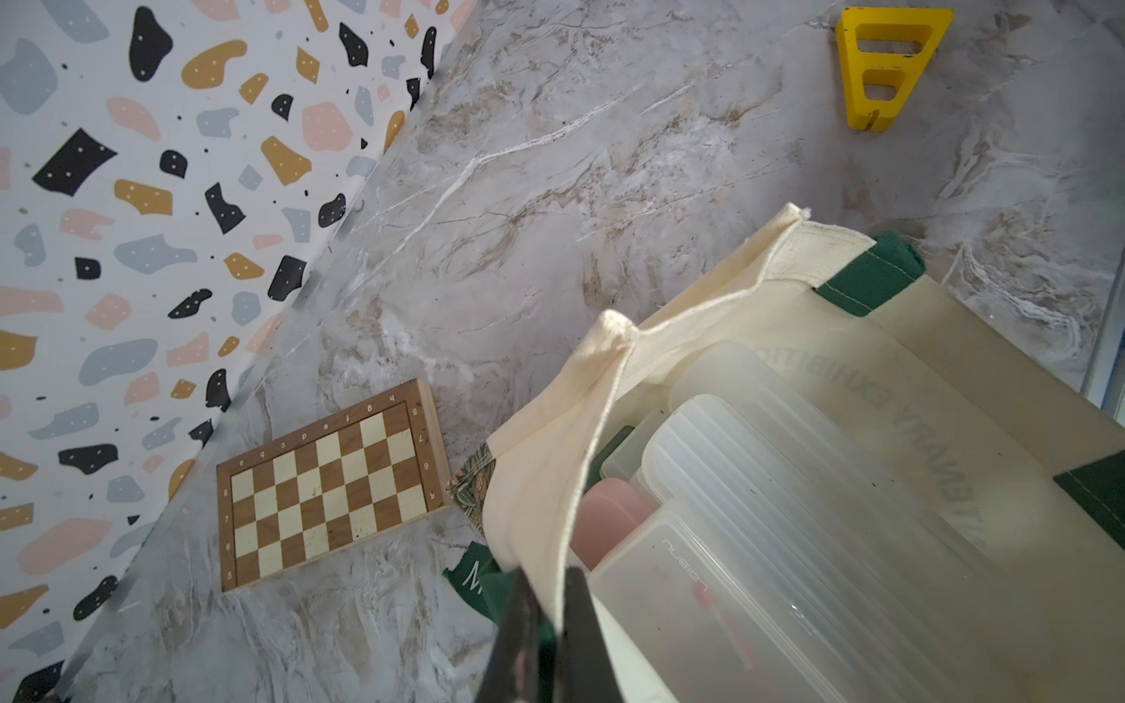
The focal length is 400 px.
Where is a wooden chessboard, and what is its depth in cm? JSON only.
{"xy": [353, 474], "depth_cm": 37.5}
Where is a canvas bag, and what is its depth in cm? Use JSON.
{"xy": [994, 440], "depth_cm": 20.7}
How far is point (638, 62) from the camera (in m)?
0.468
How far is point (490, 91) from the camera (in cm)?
50.5
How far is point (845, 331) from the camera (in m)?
0.225
